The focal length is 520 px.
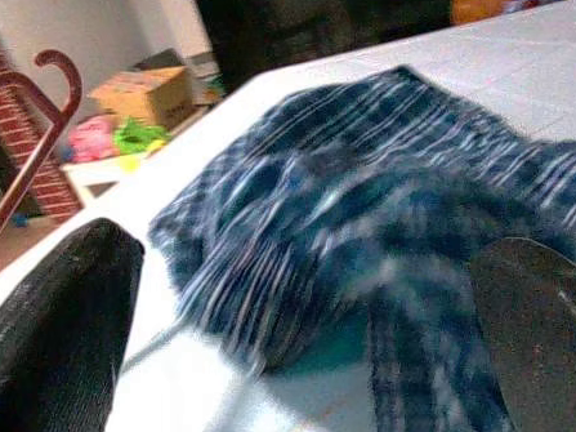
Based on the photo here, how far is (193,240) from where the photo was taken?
29.8cm

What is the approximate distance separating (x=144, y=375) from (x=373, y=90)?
0.26 metres

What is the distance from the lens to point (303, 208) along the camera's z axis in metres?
0.16

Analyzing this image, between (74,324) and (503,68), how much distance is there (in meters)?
0.57

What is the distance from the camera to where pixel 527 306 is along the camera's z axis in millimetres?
84

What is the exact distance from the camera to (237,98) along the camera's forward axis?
0.81m

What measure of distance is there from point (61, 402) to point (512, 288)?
0.238ft

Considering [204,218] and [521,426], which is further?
[204,218]

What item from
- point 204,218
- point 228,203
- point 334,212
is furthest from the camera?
point 204,218

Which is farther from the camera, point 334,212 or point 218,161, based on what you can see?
point 218,161

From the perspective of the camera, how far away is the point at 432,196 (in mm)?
148

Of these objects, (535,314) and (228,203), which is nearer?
(535,314)

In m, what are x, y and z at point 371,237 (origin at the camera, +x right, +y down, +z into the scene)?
(0.022, 0.006, 0.139)

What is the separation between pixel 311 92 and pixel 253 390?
220mm

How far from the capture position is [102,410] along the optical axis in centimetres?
8.1

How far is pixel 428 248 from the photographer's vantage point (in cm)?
13.8

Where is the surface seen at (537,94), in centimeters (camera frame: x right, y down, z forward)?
(21.7, -10.5, 46.7)

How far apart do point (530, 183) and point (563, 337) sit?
0.724ft

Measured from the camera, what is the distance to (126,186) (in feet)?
1.97

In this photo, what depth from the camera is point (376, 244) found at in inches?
5.43

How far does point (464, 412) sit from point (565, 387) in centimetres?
7.7

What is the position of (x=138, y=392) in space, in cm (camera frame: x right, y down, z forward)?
(-7.9, 9.4, 26.8)

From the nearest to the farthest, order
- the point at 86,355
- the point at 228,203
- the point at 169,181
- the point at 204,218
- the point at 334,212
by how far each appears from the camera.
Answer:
the point at 86,355 → the point at 334,212 → the point at 228,203 → the point at 204,218 → the point at 169,181
